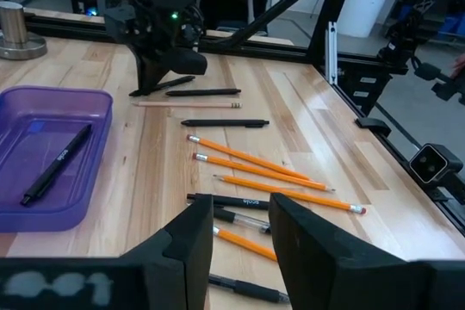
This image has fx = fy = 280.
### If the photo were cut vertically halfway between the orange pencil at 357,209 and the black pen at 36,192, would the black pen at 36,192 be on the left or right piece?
Left

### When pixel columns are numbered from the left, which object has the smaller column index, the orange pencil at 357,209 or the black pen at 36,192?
The black pen

